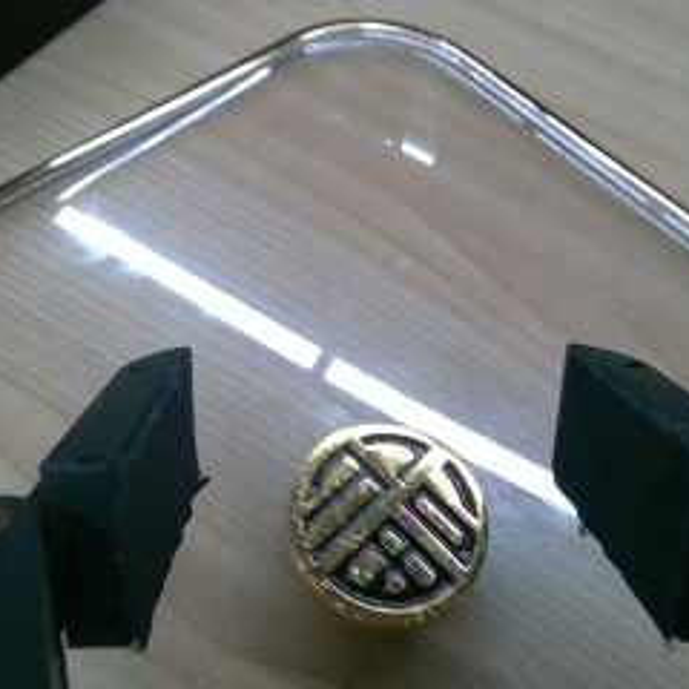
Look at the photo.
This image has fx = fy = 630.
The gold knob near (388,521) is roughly 3.6 cm across.
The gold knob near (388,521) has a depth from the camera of 11.3 cm.
